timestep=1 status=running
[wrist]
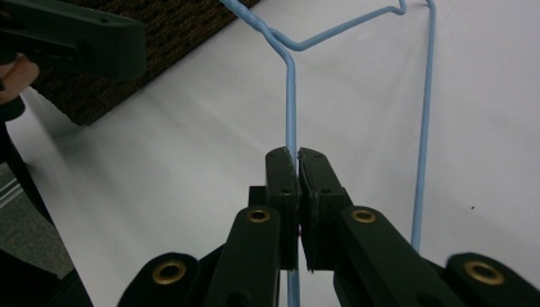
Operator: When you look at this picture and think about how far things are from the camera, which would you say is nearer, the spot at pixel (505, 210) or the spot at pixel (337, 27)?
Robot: The spot at pixel (505, 210)
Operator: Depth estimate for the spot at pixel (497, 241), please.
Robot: 162 mm
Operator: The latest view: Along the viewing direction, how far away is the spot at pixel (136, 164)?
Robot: 240 mm
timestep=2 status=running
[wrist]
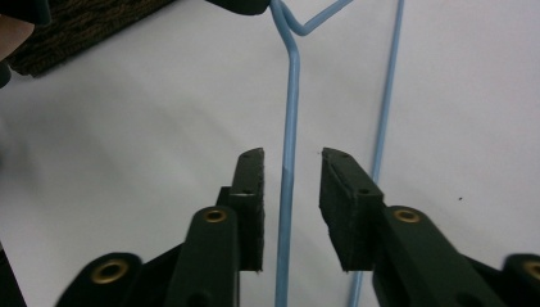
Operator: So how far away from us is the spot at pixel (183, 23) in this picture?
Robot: 250 mm
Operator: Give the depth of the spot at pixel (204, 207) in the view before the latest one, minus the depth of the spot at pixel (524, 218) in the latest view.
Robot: 53 mm
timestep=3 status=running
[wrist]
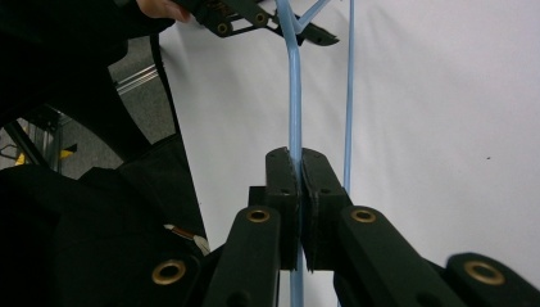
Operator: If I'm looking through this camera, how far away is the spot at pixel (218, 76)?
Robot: 308 mm
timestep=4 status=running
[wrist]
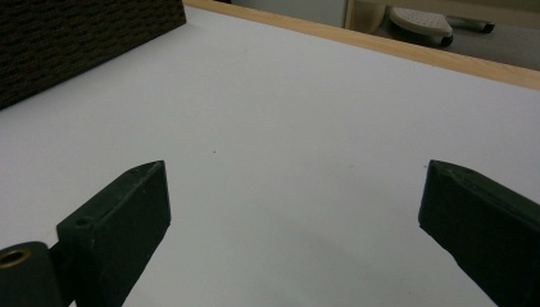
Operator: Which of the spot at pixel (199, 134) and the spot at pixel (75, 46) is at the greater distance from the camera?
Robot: The spot at pixel (75, 46)
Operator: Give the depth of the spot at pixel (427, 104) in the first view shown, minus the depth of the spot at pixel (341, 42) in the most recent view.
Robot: -211 mm
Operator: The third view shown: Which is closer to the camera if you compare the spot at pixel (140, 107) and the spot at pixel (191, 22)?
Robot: The spot at pixel (191, 22)
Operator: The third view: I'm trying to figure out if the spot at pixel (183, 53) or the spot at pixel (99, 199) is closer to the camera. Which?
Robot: The spot at pixel (99, 199)
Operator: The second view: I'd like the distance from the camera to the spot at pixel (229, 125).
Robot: 197 mm
